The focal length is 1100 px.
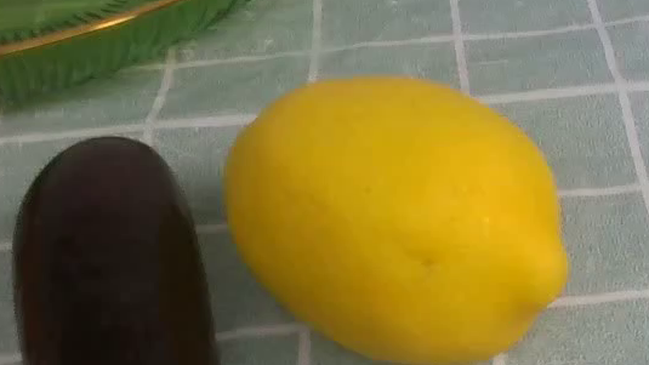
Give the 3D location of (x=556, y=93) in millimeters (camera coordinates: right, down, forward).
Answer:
(73, -28, 344)

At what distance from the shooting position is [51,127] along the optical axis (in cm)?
36.4

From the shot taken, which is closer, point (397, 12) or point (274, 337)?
point (274, 337)

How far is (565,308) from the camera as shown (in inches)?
11.09

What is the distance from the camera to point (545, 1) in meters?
0.380

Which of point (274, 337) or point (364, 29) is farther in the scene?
point (364, 29)

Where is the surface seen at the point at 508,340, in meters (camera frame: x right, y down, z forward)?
(0.042, 0.036, 0.251)

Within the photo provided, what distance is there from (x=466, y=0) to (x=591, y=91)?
6.7cm

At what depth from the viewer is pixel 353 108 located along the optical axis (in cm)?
25.6

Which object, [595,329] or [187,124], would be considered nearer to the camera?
[595,329]

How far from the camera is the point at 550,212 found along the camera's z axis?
9.82 inches

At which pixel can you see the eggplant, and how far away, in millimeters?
[118, 351], 227 millimeters

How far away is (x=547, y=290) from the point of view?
0.790ft

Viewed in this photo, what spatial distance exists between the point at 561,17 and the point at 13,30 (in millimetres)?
189

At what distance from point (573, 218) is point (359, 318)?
0.086 meters

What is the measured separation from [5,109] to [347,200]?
171 mm

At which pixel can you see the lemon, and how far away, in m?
(391, 218), 0.236 m

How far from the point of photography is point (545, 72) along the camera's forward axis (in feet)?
1.154

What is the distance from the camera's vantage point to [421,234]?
23.4cm
